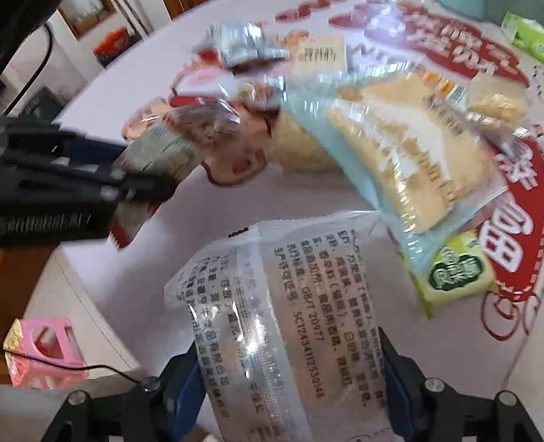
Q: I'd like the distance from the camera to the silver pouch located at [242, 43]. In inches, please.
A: 9.4 inches
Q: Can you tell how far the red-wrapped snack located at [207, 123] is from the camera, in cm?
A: 14.9 centimeters
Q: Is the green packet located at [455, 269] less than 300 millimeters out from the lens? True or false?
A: true
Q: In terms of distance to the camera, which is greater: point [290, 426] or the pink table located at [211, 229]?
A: the pink table located at [211, 229]
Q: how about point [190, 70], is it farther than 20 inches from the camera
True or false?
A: false
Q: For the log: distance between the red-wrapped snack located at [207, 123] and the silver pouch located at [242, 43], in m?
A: 0.156 meters
